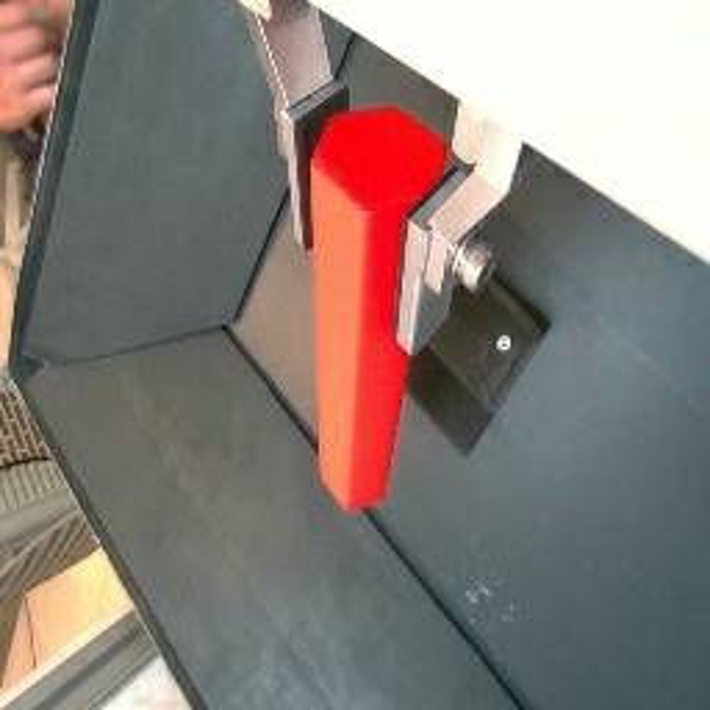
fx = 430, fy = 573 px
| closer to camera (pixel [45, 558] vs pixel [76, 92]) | pixel [76, 92] |
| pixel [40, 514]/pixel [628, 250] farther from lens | pixel [40, 514] |
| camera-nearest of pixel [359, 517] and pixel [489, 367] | pixel [489, 367] |
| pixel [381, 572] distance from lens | 432mm |
